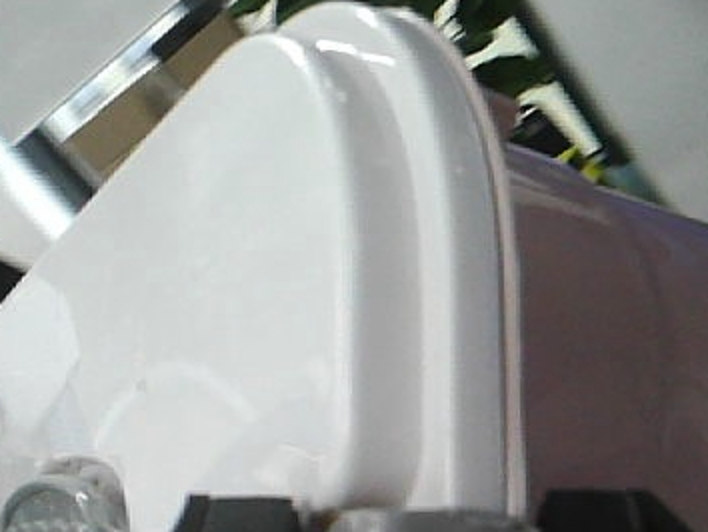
1. Roughly how far is point x=211, y=97 from point x=521, y=529 in the actual scene? Answer in mm. Leave out the unit.
125
2. Quick one: depth of point x=435, y=37? Answer in mm. Leave out the unit.
153
3. Is point x=377, y=205 at less than 300 millimeters from the camera? Return a boolean.
true
